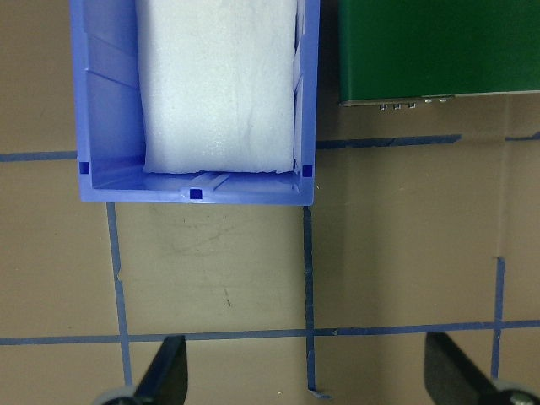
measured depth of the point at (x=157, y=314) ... 50.0 cm
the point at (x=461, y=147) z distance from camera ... 46.3 cm
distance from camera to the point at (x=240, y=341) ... 50.4 cm
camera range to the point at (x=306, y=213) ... 47.7 cm
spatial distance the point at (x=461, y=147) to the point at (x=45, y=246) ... 52.1 cm
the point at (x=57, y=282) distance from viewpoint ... 49.3 cm
